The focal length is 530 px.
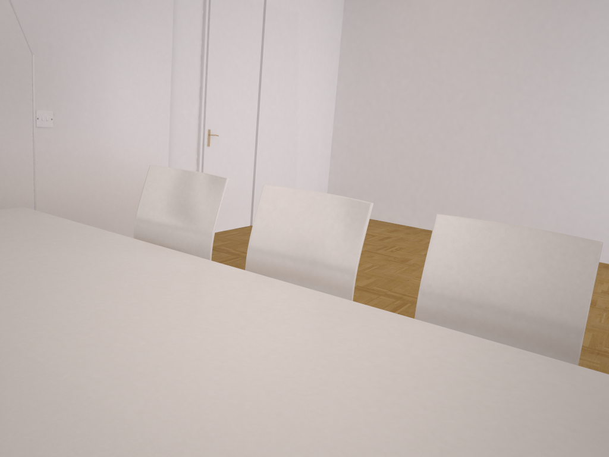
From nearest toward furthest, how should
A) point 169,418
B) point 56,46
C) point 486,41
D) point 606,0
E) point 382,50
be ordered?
point 169,418
point 56,46
point 606,0
point 486,41
point 382,50

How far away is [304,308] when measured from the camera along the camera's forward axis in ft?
4.38

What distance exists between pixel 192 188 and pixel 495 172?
14.4ft

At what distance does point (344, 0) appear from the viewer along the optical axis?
21.6ft

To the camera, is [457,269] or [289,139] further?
[289,139]

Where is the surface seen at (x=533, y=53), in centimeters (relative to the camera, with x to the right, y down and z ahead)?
(237, -170, 547)

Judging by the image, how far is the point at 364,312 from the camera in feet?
4.40

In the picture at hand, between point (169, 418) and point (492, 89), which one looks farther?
point (492, 89)

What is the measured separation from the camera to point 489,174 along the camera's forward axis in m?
5.85

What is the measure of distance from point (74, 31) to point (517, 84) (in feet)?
14.2

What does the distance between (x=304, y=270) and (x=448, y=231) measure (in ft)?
1.80

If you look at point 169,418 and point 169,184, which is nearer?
point 169,418

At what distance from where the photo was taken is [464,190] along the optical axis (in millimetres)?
6023

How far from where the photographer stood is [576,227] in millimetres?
5428

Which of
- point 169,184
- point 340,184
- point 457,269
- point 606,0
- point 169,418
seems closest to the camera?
point 169,418

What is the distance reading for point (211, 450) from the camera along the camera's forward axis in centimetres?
75

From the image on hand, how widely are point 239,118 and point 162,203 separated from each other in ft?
10.1

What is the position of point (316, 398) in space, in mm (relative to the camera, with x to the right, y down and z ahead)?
(20, 312, 910)

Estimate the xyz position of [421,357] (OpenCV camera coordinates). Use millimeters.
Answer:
(246, 294, 1103)

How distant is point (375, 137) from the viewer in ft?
21.5

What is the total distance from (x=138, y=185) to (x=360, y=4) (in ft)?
12.6

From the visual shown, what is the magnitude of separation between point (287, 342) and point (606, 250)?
204 inches

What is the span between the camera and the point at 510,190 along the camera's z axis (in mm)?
5746
